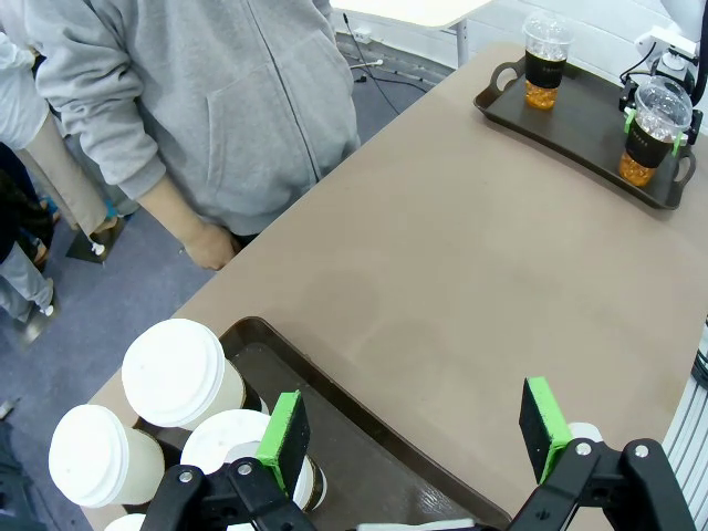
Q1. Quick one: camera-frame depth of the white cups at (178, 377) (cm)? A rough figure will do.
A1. 28cm from the camera.

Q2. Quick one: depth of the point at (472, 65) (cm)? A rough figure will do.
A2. 73cm from the camera.

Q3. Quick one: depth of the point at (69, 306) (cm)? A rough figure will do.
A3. 168cm from the camera.

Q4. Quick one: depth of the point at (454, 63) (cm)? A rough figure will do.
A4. 231cm from the camera.

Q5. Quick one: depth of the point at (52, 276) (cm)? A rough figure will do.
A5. 181cm from the camera.

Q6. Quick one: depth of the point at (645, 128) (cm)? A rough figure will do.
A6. 42cm from the camera.

